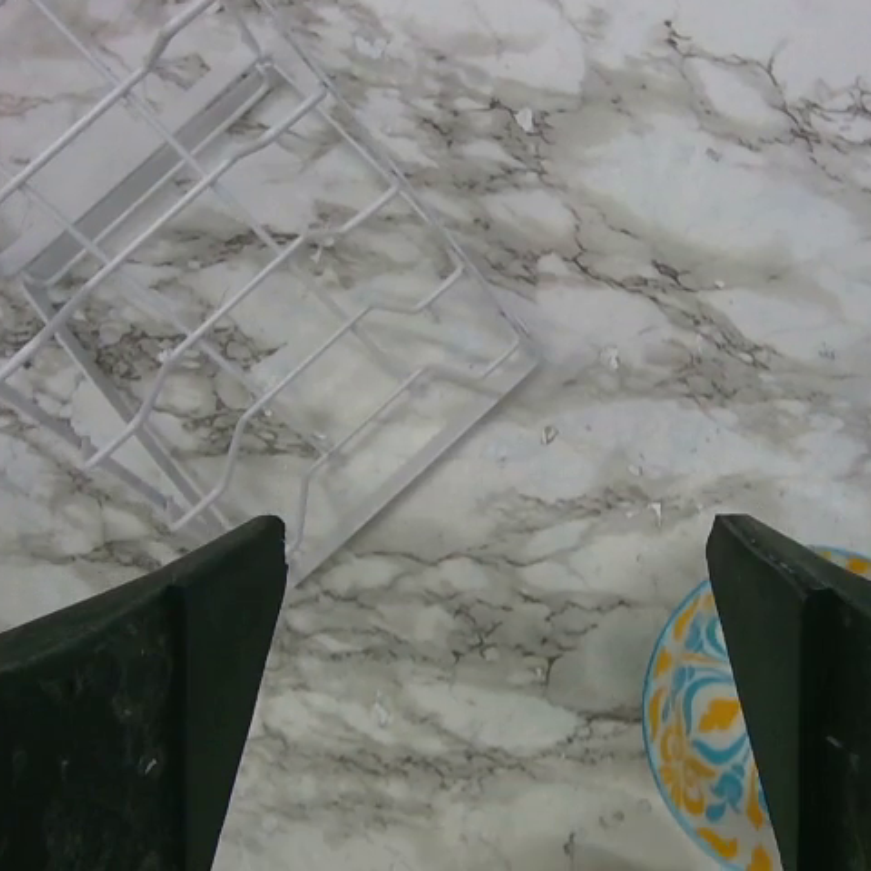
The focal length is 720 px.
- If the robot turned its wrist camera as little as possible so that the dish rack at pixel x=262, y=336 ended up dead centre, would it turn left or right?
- left
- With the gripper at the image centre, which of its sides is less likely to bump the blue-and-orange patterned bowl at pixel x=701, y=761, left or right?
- left
